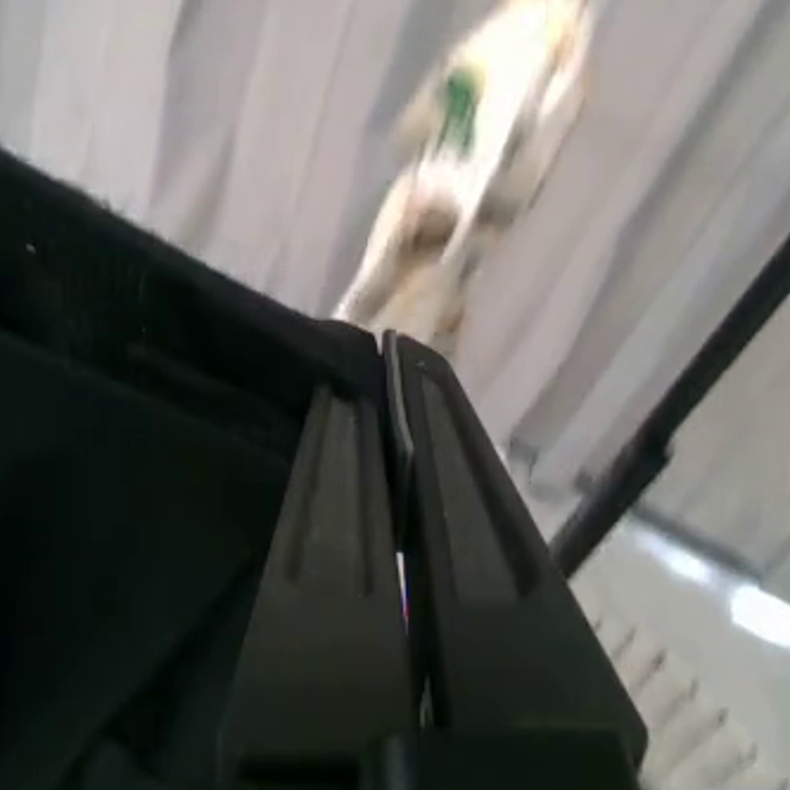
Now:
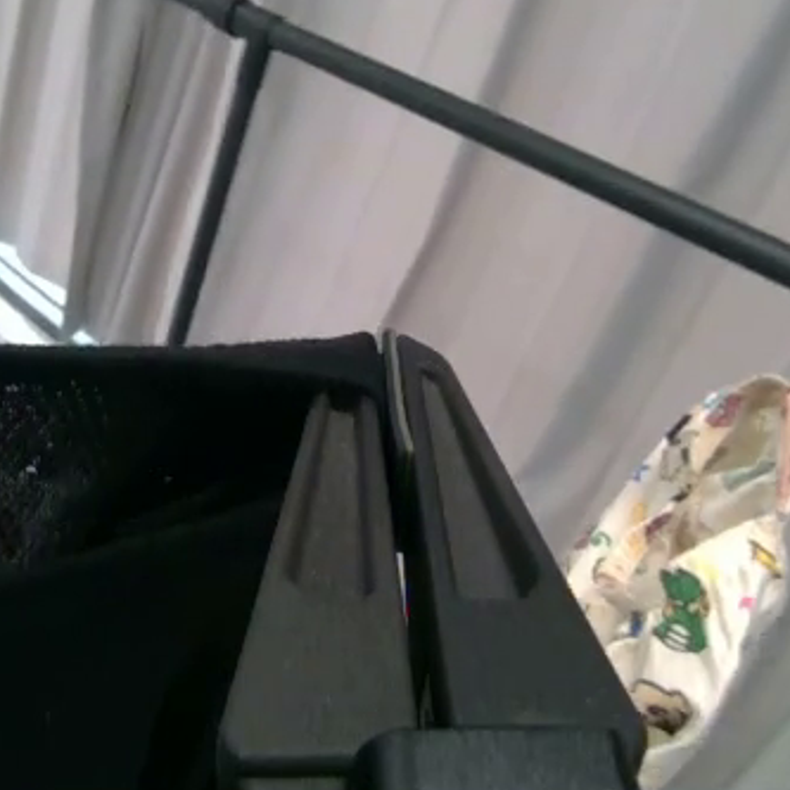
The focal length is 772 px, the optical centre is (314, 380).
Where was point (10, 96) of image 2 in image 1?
out of view
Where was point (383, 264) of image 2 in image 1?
out of view
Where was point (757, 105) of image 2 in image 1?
out of view
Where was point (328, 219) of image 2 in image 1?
out of view
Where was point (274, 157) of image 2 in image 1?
out of view
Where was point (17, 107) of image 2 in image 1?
out of view
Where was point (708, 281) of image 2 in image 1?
out of view
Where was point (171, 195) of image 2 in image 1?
out of view
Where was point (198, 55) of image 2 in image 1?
out of view
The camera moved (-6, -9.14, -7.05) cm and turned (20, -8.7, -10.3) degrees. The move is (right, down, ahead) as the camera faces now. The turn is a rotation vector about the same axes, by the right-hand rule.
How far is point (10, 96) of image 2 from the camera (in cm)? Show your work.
Same point in image 1: out of view, so can't triangulate
Estimated depth ≈ 229.3 cm
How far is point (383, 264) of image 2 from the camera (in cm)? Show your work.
Same point in image 1: out of view, so can't triangulate
Estimated depth ≈ 158.5 cm
